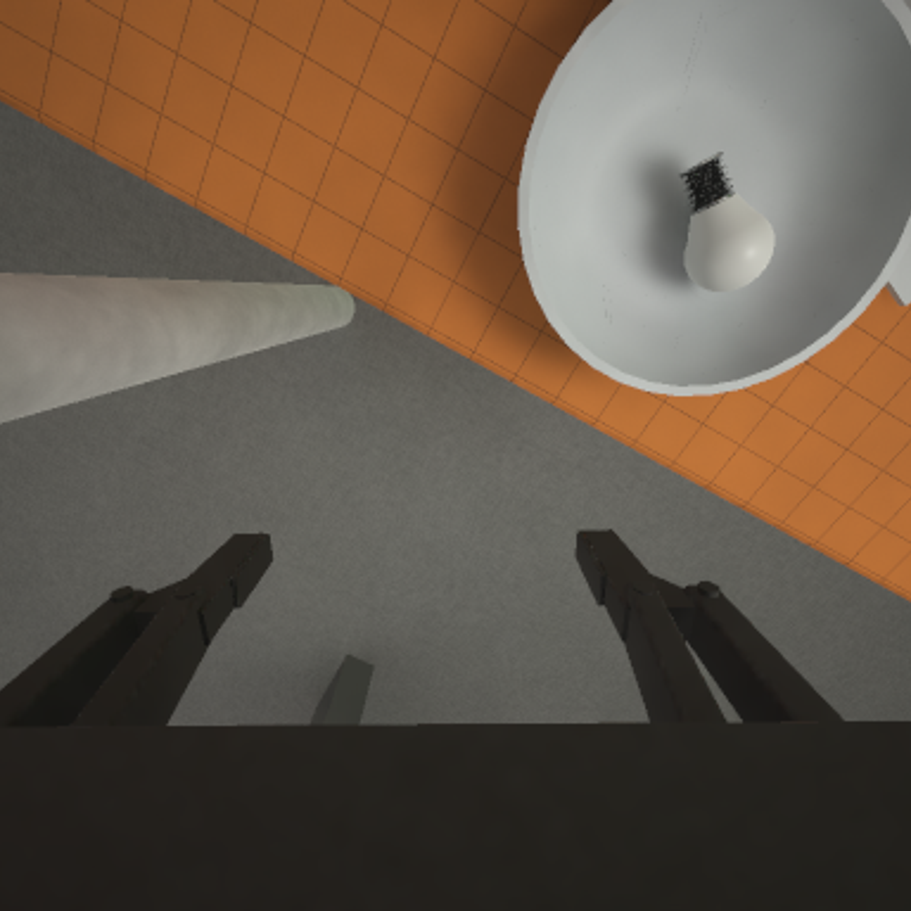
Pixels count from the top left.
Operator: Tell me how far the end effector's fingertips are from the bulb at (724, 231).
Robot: Approximately 125 millimeters.
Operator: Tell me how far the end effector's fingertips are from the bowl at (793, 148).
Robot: Approximately 163 millimeters.
